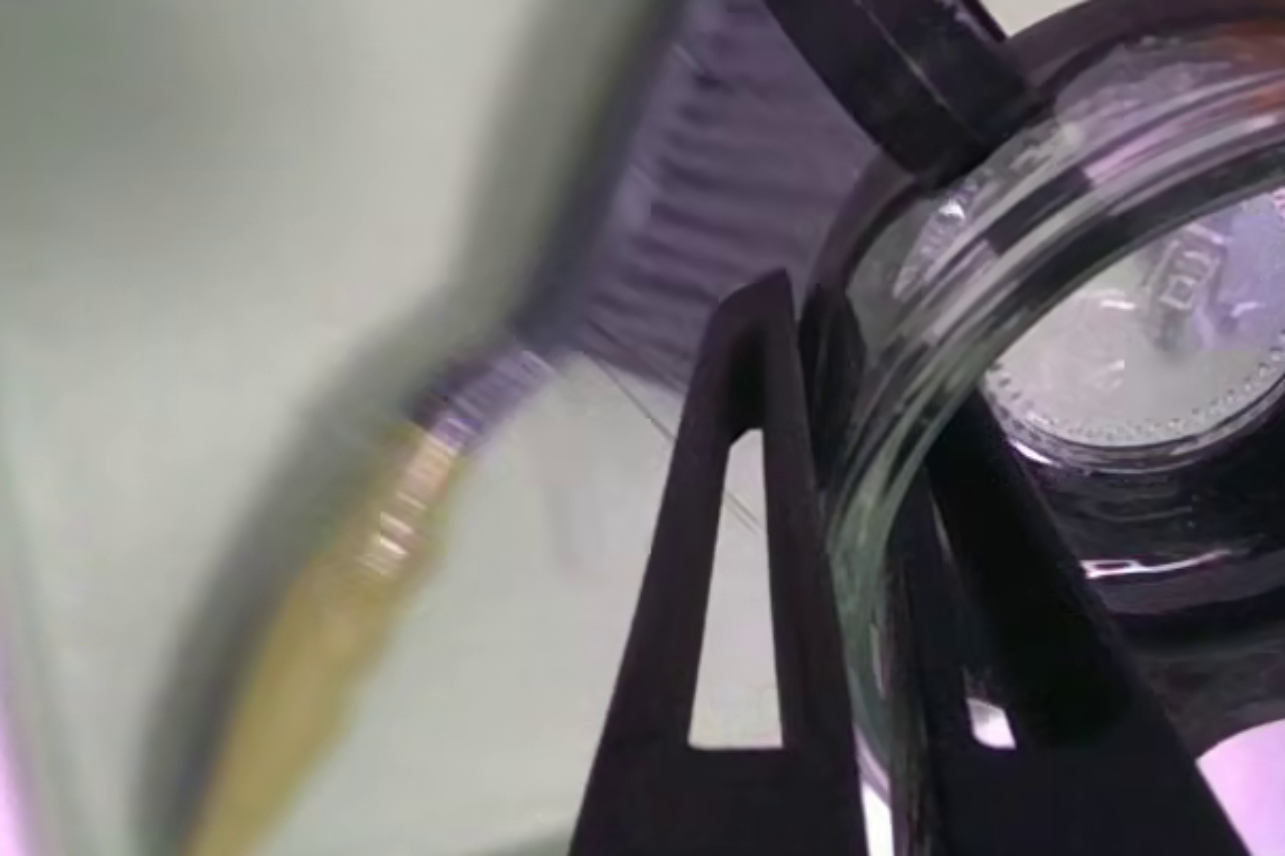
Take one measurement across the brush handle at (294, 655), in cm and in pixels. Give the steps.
True size ~ 2.3 cm
Edges: (261, 637), (355, 689)
Apparent size = sqrt((355 - 261)**2 + (689 - 637)**2) = 107 px
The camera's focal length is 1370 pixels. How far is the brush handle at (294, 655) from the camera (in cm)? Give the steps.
Distance = focal length * true size / apparent size = 1370 * 2.3 / 107 = 29.4 cm
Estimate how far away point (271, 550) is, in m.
0.32
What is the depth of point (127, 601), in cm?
30.8
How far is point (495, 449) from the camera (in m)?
0.33
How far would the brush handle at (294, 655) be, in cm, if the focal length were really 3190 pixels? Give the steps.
Distance = focal length * true size / apparent size = 3190 * 2.3 / 107 = 68.6 cm
